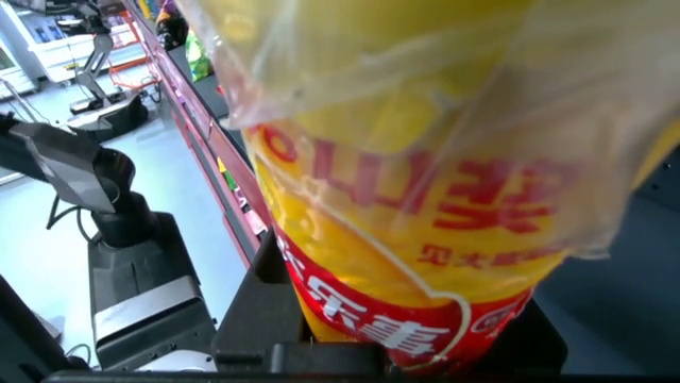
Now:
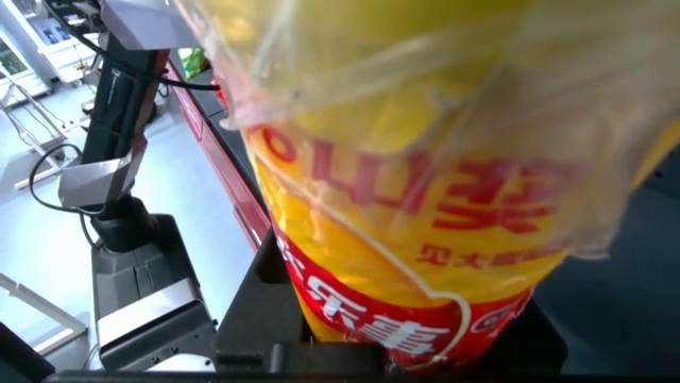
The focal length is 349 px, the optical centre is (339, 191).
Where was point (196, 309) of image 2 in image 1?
[196, 306]
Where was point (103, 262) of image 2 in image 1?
[101, 256]
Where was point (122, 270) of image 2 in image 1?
[120, 266]
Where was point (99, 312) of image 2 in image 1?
[95, 306]
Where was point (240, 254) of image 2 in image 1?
[228, 262]
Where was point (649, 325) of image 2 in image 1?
[654, 320]
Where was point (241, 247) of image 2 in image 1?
[229, 254]
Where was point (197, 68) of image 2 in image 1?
[204, 72]
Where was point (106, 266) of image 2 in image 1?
[104, 261]
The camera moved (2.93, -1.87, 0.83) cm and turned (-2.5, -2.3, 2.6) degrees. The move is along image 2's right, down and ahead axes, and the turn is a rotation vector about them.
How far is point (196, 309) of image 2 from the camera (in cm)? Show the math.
Match in image 1: (196, 306)
Lens distortion: small
With the camera's turn undone = (196, 306) rotated by (2.5, 2.3, -2.6) degrees = (219, 294)
Shift in x = 219 - 196 = 23 px
Pixels from centre = 219 - 339 = -120 px
Depth = (focal length * move right - pixels from centre * move ahead) / shift = (349 * 2.93 - (-120) * 0.83) / 23 = (1022.57 - (-99.6)) / 23 = 1122.17 / 23 = 48.8 cm
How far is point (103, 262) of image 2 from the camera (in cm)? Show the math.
Match in image 1: (101, 256)
Lens distortion: small
With the camera's turn undone = (101, 256) rotated by (2.5, 2.3, -2.6) degrees = (125, 249)
Shift in x = 125 - 103 = 22 px
Pixels from centre = 125 - 339 = -214 px
Depth = (focal length * move right - pixels from centre * move ahead) / shift = (349 * 2.93 - (-214) * 0.83) / 22 = (1022.57 - (-177.62)) / 22 = 1200.19 / 22 = 54.6 cm
